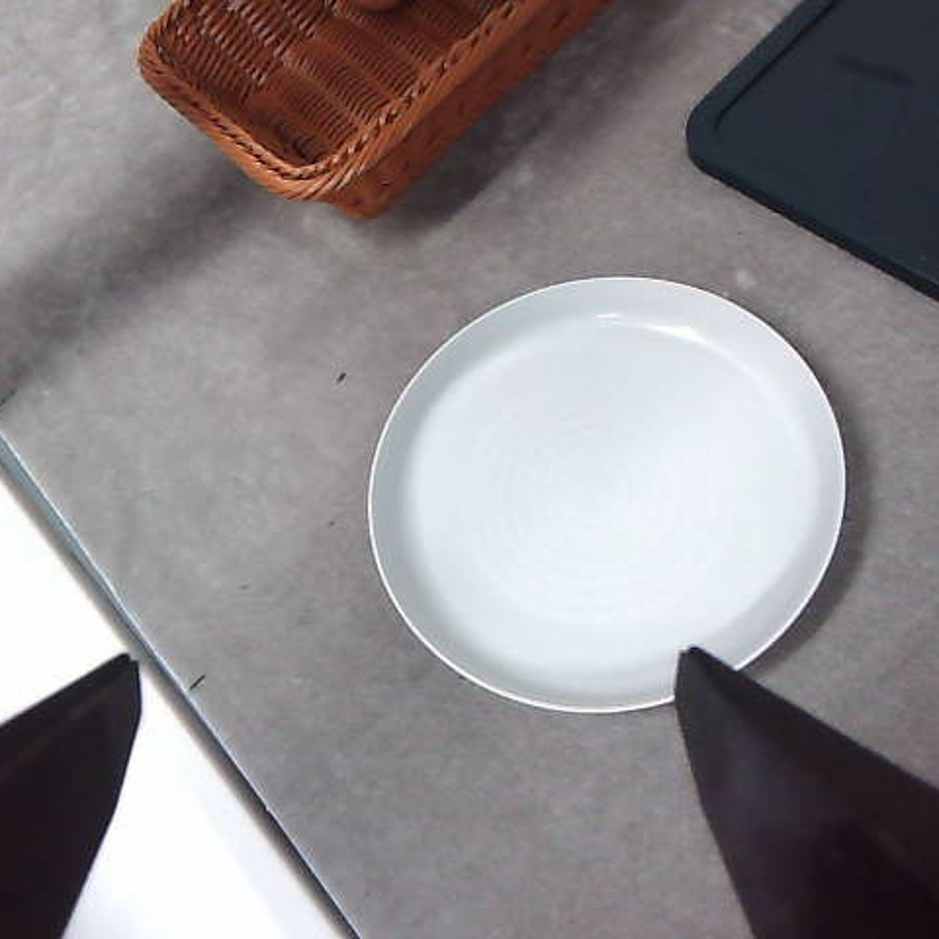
Q: Suppose a robot drags the black tray at pixel (869, 118) a little to the right. Relative to the image, is that toward the centre or away from the centre?
A: Away from the centre
Q: In normalised coordinates running from -1 at the left edge to +1 at the right edge, is the black tray at pixel (869, 118)'s horizontal coordinate positive or negative?
A: Positive
